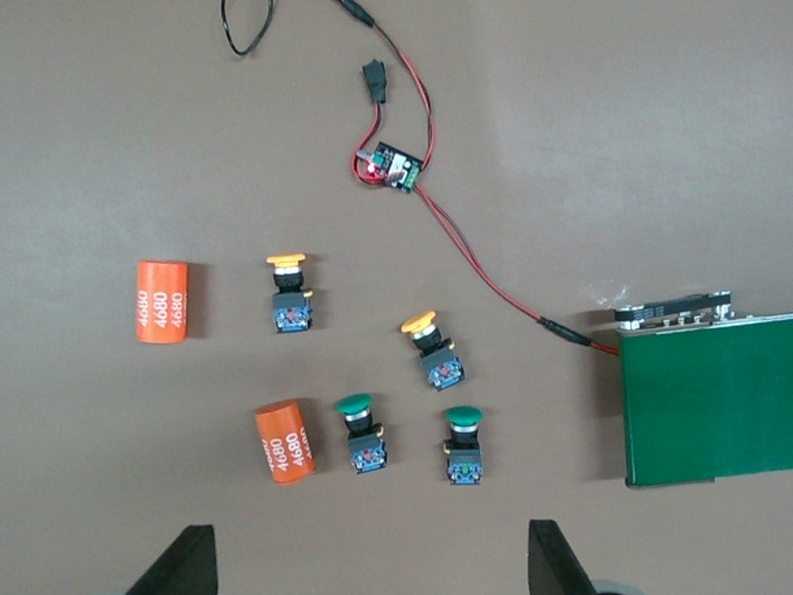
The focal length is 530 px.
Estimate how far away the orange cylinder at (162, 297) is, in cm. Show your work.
Actual size ≈ 8.2 cm
Edge pixels: (162, 261), (162, 342)
Size in the image = 342 − 261 = 81 px
Depth = focal length × actual size / size in the image = 530 × 8.2 / 81 = 53.7 cm
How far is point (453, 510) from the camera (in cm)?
59.5
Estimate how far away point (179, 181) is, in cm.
54.6
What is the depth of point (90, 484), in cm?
59.7
